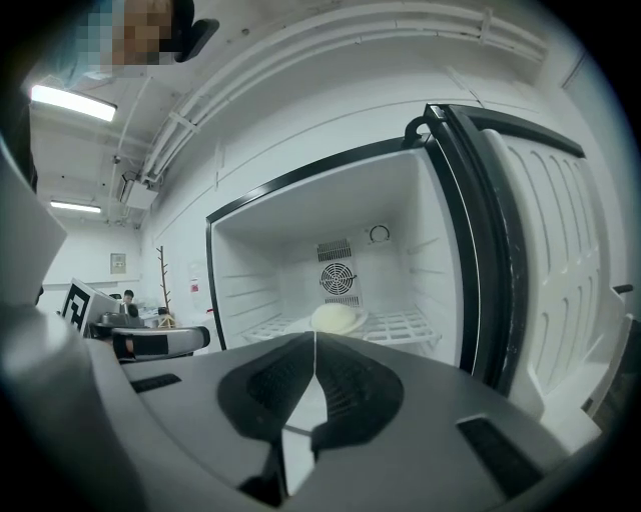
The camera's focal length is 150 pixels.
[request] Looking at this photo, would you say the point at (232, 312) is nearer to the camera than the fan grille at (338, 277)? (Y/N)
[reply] Y
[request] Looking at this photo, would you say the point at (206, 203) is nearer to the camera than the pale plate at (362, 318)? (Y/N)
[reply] N
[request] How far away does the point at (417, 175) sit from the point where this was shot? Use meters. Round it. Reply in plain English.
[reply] In camera coordinates, the point at (417, 175) has a depth of 0.16 meters.
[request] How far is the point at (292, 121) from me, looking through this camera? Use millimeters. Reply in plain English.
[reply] The point at (292, 121) has a depth from the camera of 974 millimeters.
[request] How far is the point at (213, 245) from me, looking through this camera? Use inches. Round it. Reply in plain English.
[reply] The distance from the camera to the point at (213, 245) is 10 inches.
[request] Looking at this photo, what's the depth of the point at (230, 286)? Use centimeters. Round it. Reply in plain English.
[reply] Seen from the camera, the point at (230, 286) lies at a depth of 29 centimeters.
